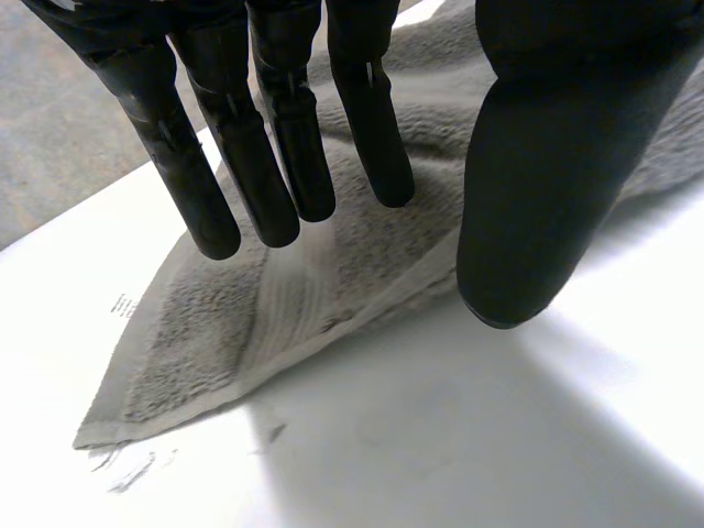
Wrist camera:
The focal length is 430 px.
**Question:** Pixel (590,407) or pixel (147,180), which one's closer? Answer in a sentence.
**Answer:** That would be pixel (590,407).

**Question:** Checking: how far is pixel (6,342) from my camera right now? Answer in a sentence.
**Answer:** It's 359 millimetres away.

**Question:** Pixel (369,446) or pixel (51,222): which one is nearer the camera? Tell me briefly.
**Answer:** Looks like pixel (369,446).

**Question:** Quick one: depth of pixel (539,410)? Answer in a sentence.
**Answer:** I'd say 199 millimetres.

